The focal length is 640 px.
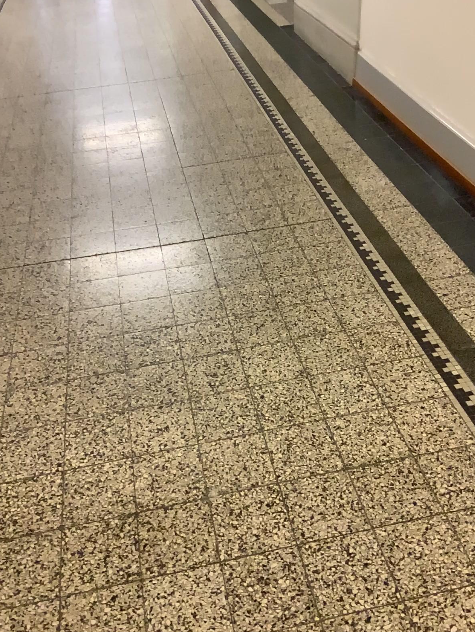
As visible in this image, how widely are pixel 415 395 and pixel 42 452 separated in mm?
1185

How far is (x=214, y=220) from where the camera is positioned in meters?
3.06

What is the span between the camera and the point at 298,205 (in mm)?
3137

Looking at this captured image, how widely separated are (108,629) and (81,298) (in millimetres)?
1401

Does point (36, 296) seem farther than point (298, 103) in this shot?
No

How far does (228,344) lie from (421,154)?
5.97 feet

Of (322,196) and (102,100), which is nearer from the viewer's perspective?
(322,196)

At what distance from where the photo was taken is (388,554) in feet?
5.31

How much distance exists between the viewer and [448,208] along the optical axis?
9.80 ft

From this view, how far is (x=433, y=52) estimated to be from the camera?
10.6ft

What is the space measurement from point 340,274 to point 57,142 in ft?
7.28

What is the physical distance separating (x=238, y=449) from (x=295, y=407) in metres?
0.25

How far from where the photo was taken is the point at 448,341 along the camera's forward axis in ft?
7.38

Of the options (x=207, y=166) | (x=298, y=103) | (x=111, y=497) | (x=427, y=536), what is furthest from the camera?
(x=298, y=103)

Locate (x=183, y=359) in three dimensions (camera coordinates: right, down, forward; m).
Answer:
(-0.19, 0.15, 2.29)

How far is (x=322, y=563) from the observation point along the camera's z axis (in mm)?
1612

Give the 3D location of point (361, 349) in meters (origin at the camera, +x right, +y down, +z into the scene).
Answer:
(0.44, 0.12, 2.26)

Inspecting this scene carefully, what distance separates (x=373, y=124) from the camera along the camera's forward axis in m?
3.89

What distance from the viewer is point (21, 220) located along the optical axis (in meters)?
3.19

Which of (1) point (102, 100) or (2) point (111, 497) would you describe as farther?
(1) point (102, 100)

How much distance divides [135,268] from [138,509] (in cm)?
124

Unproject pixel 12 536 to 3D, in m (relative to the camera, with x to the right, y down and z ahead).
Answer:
(-0.61, 0.60, 1.74)

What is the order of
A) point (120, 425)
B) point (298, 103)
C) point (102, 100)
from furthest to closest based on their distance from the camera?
point (102, 100), point (298, 103), point (120, 425)
